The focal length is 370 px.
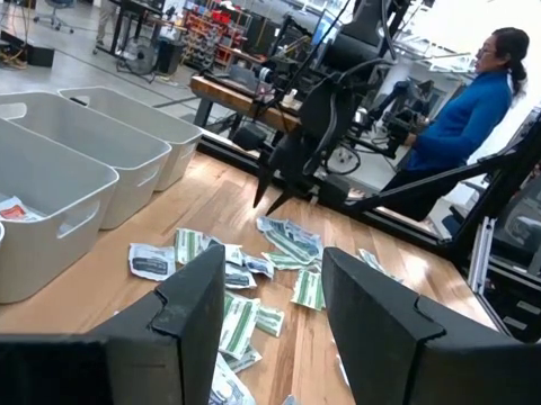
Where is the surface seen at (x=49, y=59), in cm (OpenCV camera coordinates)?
(-197.9, -128.5, 311.9)

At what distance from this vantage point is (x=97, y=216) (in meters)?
0.330

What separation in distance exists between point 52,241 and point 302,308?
26.6 centimetres

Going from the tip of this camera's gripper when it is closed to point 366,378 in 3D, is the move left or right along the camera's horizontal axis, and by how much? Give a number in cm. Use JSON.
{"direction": "right", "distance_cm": 1.8}

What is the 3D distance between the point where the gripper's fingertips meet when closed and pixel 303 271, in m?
0.380

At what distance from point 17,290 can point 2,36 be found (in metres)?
3.721

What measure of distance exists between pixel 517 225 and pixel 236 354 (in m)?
1.371

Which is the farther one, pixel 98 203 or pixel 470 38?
pixel 470 38

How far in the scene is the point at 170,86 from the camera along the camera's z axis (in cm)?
366.0

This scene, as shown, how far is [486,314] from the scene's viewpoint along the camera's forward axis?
1.931 feet

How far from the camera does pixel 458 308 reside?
0.566m

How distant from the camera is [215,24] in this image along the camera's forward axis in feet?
11.297

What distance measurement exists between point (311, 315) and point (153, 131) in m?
0.385

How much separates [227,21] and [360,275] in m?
3.764

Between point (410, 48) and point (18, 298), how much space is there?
11.857 ft

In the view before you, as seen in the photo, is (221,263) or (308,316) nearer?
(221,263)

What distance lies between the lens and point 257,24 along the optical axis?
3.236 m

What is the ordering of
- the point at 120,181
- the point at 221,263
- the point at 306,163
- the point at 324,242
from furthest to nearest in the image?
1. the point at 324,242
2. the point at 306,163
3. the point at 120,181
4. the point at 221,263

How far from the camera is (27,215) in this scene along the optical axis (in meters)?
0.361

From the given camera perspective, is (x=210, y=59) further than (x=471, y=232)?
Yes

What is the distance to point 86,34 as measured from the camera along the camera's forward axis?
4132mm

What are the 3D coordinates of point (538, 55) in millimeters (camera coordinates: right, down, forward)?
(2150, -1185, 3107)

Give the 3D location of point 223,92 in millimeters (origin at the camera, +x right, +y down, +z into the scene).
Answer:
(-157, -363, 1205)

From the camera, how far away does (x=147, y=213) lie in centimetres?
46.0

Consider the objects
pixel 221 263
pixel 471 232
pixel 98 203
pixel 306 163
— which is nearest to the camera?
pixel 221 263

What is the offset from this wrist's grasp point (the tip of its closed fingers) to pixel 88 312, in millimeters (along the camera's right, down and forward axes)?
(-151, 69, 177)

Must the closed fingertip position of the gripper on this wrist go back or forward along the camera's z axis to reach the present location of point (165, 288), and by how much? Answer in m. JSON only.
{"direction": "back", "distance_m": 0.034}
